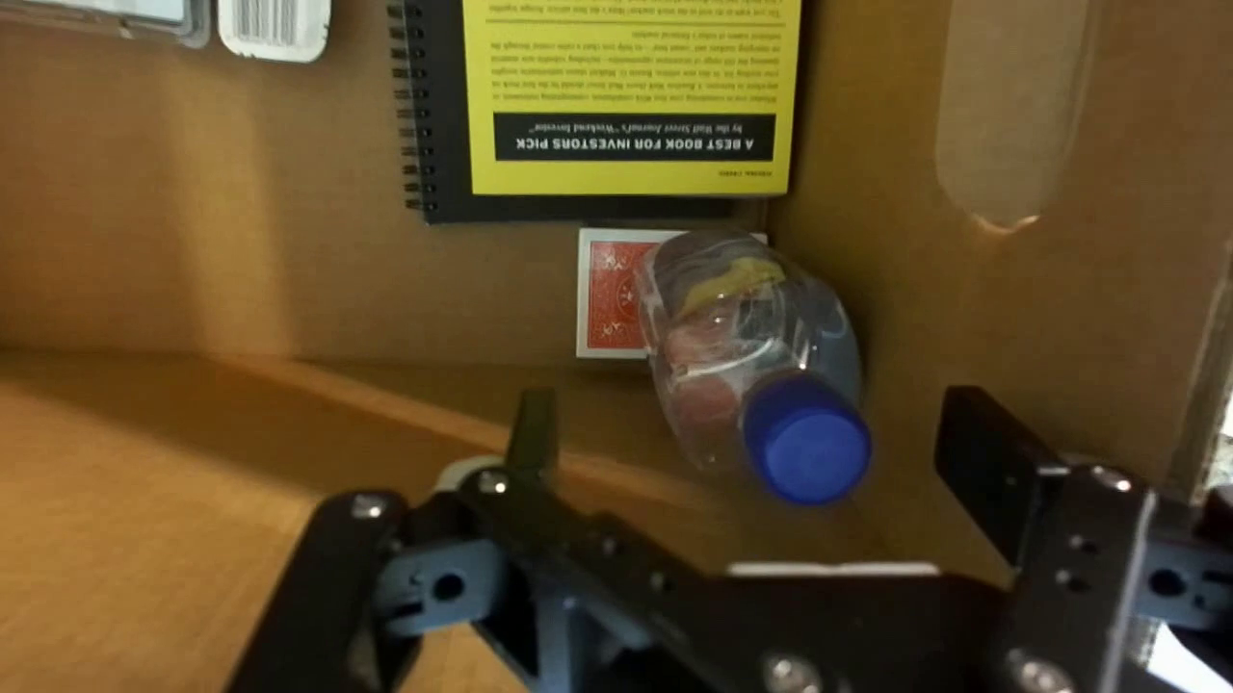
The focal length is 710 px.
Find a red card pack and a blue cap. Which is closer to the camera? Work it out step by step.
Red card pack: pixel (611, 297), depth ~ 34.7 cm
Blue cap: pixel (807, 438), depth ~ 17.5 cm
Depths: 17.5 < 34.7
Answer: blue cap
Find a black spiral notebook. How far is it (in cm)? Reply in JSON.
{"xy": [449, 182], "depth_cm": 33.0}
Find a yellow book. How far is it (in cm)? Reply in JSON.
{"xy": [632, 155], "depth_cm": 30.5}
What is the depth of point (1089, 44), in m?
0.14
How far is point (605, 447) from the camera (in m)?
0.28
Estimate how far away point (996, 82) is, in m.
0.16
